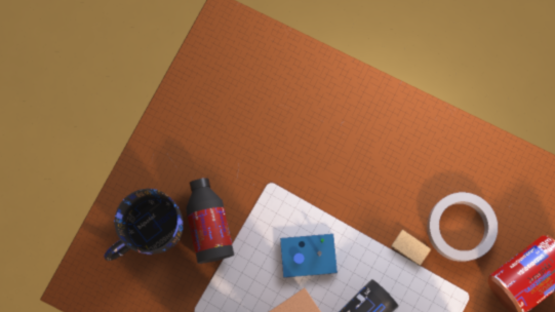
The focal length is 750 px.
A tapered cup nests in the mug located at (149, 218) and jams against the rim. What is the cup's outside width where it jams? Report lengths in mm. About 87 millimetres
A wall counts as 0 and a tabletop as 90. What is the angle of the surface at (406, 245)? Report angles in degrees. About 90 deg
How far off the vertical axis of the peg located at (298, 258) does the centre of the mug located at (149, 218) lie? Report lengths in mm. About 221 millimetres
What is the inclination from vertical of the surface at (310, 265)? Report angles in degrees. About 90 deg
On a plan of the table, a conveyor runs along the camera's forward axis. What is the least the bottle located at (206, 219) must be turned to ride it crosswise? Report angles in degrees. About 77 deg
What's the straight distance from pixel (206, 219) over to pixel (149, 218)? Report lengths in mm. About 107 millimetres
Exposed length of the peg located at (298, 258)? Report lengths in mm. About 8 millimetres
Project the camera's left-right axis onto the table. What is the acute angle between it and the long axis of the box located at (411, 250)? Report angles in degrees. About 35 deg
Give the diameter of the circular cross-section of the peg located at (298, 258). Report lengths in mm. About 15 millimetres
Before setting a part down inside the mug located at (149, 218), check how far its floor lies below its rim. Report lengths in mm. About 85 millimetres
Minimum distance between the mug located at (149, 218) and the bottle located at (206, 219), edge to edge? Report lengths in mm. About 8 millimetres
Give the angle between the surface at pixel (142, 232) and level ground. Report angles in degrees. About 0 deg
